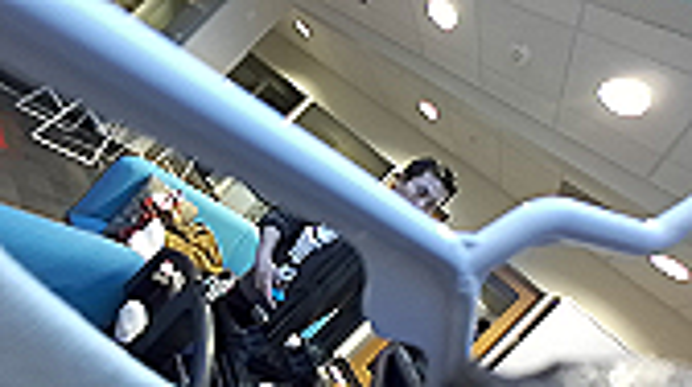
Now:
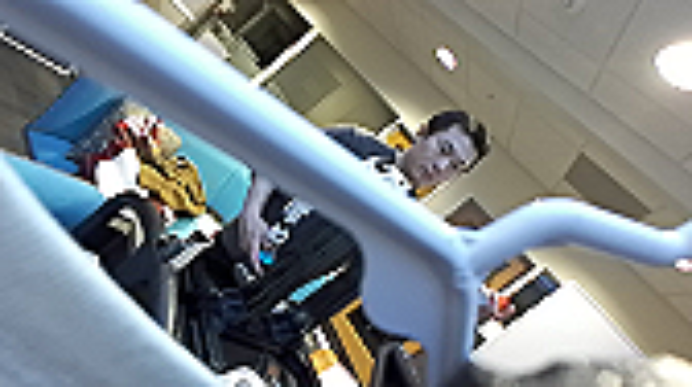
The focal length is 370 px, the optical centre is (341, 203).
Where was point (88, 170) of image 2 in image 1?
[122, 242]
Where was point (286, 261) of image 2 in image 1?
[296, 297]
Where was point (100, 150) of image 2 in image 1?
[131, 224]
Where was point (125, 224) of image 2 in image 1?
[165, 276]
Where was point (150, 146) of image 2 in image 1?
[172, 216]
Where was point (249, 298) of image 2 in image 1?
[268, 331]
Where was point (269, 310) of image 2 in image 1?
[284, 342]
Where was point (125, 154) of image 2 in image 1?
[153, 224]
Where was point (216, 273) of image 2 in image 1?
[238, 316]
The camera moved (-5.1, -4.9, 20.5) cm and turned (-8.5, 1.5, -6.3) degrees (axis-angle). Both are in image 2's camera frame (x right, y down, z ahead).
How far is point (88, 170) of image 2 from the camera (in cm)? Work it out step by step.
Match in image 1: (122, 242)
Lens distortion: small
Corrected for the turn = (122, 242) rotated by (8.5, -1.5, 6.3) degrees = (109, 162)
Parallax in x = 109 - 88 = 21 px
Pixels from centre = 109 - 341 = -232 px
Depth = (focal length * move right - pixels from centre * move ahead) / parallax = (370 * (-5.1) - (-232) * 20.5) / 21 = (-1887 - (-4756)) / 21 = 2869 / 21 = 136.6 cm
